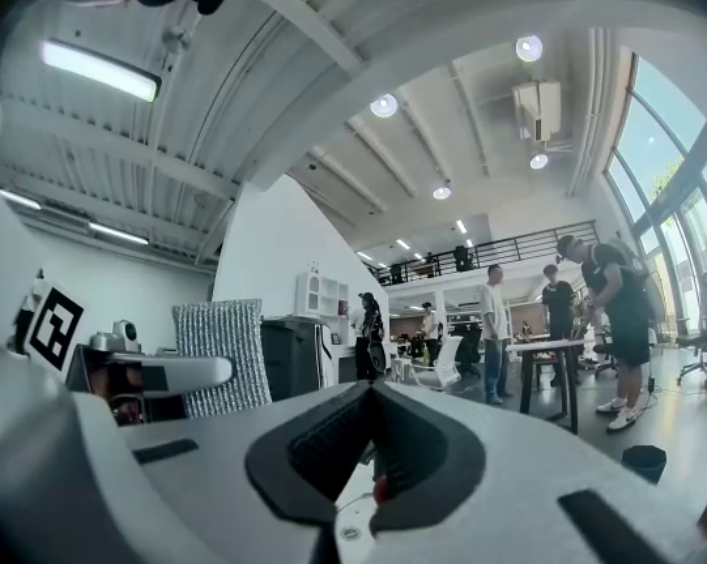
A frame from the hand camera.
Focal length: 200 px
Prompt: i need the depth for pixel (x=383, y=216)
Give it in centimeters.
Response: Somewhere near 663.7 centimeters.

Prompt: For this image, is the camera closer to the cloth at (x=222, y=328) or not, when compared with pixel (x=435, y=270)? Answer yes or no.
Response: yes

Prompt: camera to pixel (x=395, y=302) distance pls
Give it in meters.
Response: Roughly 6.147 meters from the viewpoint.

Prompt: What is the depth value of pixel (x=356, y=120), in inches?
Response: 145.1 inches or so.

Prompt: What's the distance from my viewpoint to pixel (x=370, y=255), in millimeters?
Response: The depth is 6973 millimeters.

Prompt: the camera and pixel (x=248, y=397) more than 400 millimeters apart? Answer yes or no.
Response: no

